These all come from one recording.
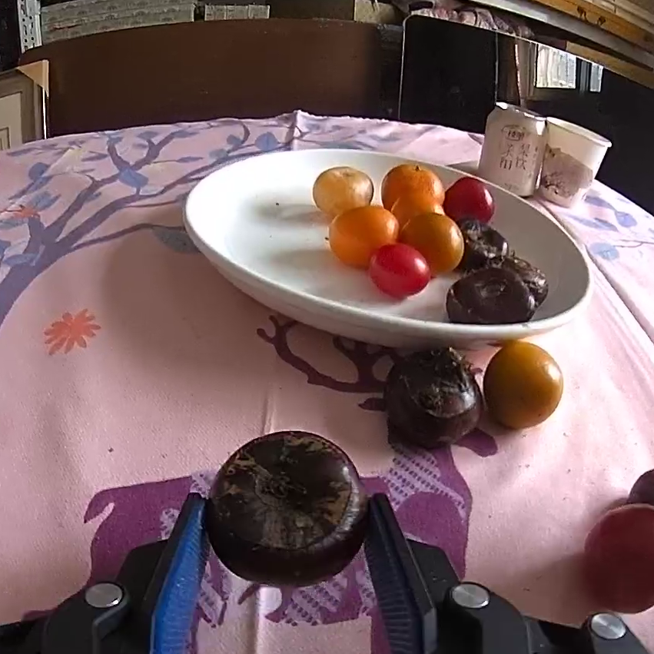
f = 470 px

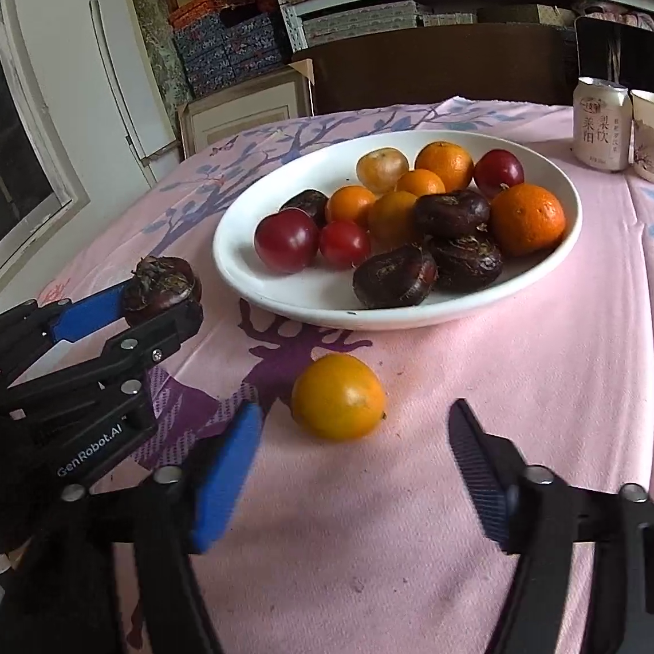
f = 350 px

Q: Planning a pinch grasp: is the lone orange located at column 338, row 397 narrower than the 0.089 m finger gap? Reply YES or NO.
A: YES.
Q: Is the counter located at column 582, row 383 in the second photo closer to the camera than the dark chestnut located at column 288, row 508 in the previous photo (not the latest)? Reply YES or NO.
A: NO.
